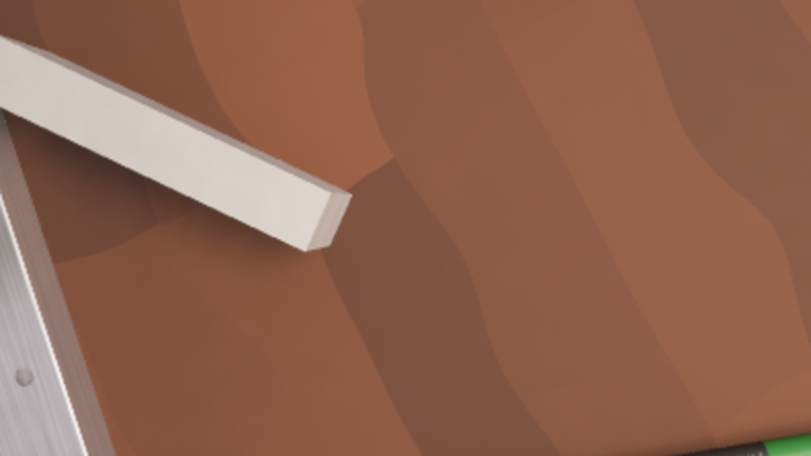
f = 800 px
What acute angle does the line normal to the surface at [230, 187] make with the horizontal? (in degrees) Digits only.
90
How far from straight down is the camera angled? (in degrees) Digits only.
7
